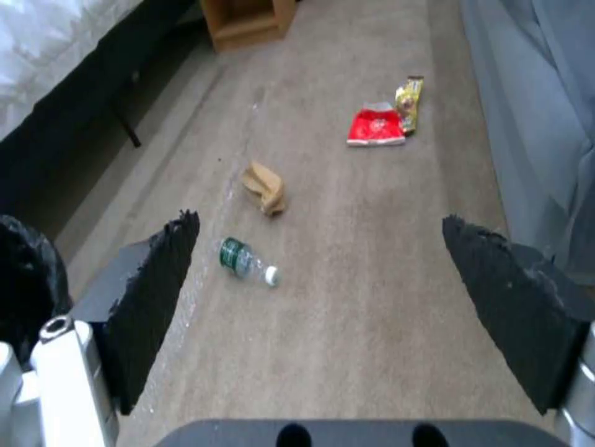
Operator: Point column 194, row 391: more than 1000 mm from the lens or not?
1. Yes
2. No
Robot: 2.
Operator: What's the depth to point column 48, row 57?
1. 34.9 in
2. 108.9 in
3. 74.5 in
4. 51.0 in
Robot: 1.
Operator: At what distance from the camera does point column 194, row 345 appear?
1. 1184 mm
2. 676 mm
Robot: 2.
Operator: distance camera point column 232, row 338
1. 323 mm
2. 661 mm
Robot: 2.
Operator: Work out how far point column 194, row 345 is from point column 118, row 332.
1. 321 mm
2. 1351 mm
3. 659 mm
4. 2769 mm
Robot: 3.
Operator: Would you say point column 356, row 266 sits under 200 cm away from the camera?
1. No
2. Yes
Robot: 2.
